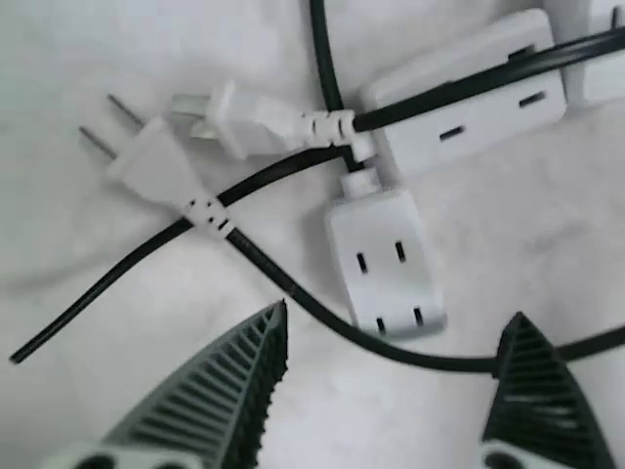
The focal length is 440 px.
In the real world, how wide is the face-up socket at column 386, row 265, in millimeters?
25 mm
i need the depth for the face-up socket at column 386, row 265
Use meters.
0.126 m
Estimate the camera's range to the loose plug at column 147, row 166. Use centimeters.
11.8 cm
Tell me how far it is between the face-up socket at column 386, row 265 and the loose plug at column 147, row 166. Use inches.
2.8 in
